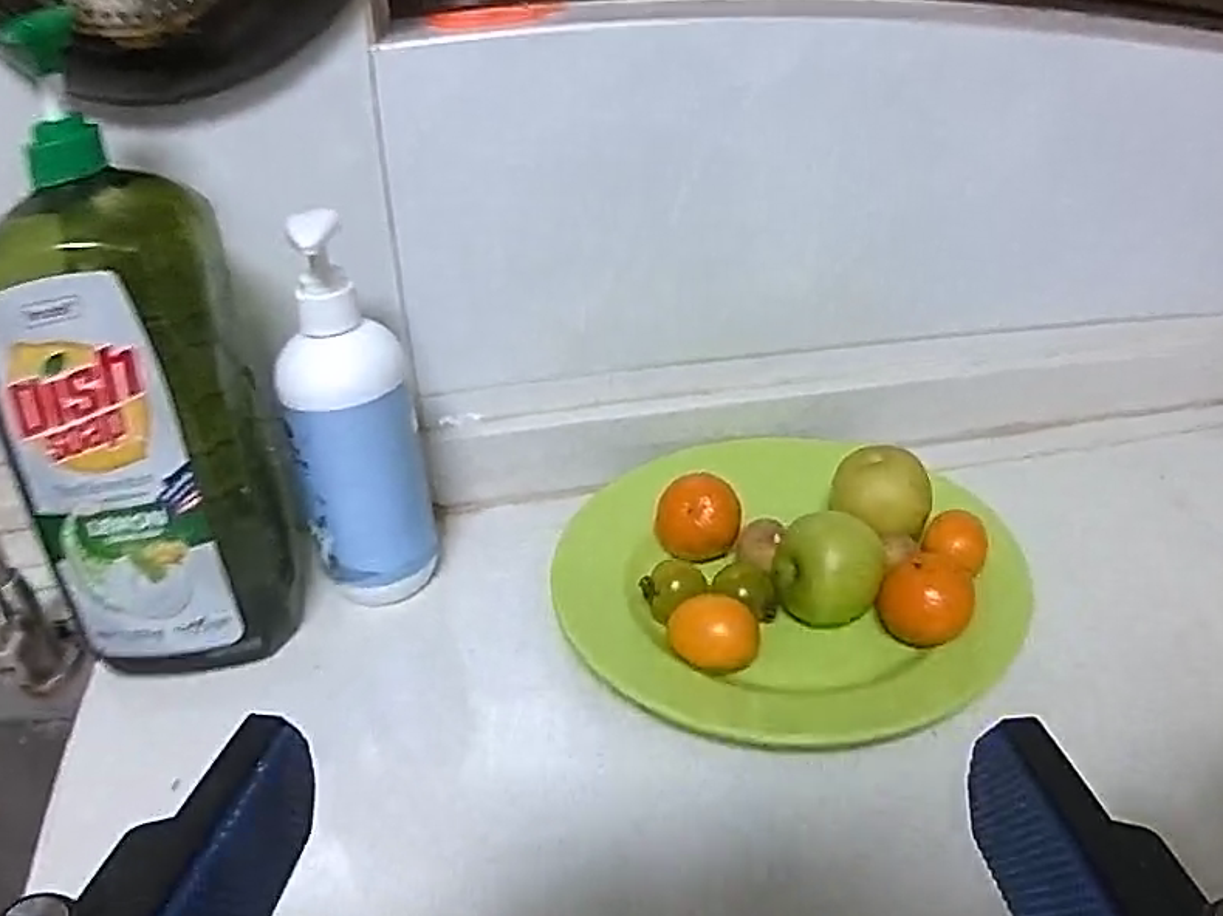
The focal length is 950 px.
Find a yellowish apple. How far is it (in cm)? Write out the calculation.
Position in the image: (881, 489)
Edge pixels: (846, 458), (923, 529)
Apparent span = √((923 - 846)² + (529 - 458)²) = 105 px
Real span ≈ 5.0 cm
Depth = focal length · real span / apparent span = 950 · 5.0 / 105 = 45.2 cm
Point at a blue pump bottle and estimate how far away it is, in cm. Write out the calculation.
Position in the image: (352, 458)
Edge pixels: (282, 419), (412, 395)
Apparent span = √((412 - 282)² + (419 - 395)²) = 132 px
Real span ≈ 5.8 cm
Depth = focal length · real span / apparent span = 950 · 5.8 / 132 = 41.7 cm
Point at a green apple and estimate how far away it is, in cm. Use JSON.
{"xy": [832, 567], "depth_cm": 39.4}
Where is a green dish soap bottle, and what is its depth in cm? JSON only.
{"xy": [135, 427], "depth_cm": 33.5}
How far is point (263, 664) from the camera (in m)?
0.411
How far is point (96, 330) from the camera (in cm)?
31.2
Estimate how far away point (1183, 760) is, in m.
0.333
